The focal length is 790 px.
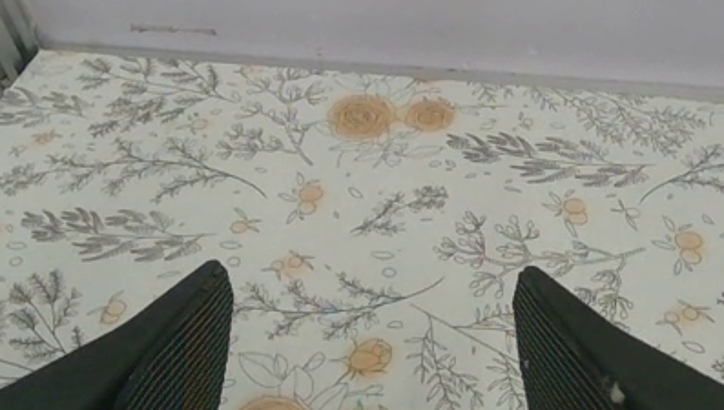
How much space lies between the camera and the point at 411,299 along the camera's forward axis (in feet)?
1.22

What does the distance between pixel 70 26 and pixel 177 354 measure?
0.50m

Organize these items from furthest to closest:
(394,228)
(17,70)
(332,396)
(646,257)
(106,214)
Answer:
(17,70), (106,214), (394,228), (646,257), (332,396)

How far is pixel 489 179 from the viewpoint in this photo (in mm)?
419

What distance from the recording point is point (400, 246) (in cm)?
39.4

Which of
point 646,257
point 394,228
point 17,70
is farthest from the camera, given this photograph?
point 17,70

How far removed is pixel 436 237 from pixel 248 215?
10.0 cm

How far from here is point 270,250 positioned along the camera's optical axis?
401 millimetres

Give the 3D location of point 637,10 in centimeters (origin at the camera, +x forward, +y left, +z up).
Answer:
(44.3, -15.9, 11.3)

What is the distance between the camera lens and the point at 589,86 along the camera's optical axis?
1.517 ft

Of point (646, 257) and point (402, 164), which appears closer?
point (646, 257)

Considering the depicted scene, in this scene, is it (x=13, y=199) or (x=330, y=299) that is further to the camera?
(x=13, y=199)

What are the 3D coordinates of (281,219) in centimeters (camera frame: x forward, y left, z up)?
(41.4, 4.2, -0.7)

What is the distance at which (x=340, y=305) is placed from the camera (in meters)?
0.38

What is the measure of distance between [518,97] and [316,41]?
0.463 ft

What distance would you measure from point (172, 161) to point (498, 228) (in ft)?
0.62

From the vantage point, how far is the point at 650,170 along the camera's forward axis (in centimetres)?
41.3

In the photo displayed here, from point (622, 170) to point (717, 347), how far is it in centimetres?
11.2

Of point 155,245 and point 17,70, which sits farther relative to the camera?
point 17,70

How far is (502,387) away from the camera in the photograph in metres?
0.34

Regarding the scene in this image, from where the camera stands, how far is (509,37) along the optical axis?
18.82 inches

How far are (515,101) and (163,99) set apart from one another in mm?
217

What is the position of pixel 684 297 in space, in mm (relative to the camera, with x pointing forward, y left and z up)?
(357, -149, -43)
